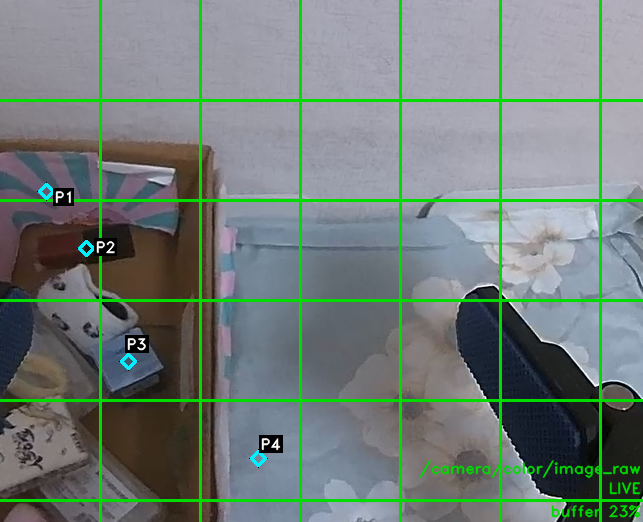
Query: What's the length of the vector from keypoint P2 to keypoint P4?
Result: About 9.7 inches
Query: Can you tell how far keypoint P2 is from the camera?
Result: About 17.1 inches
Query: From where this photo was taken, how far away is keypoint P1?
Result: About 16.0 inches
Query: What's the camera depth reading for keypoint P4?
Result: About 14.8 inches
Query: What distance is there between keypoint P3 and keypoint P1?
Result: About 7.1 inches
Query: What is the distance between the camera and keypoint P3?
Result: About 14.4 inches
